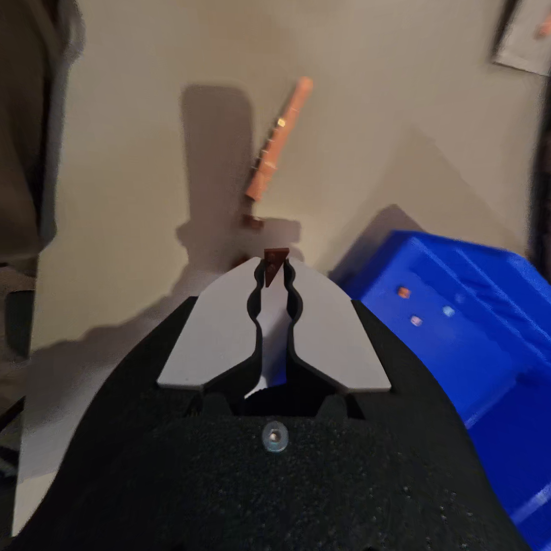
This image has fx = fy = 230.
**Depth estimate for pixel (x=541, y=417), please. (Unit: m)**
About 0.255 m.

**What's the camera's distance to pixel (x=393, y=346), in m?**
About 0.076 m.

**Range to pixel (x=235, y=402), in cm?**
About 7.5 cm.

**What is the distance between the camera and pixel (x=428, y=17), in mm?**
About 165 mm.

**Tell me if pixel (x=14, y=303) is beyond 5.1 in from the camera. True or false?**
True.

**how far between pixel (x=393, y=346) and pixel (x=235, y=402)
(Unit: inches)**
About 2.2 in.

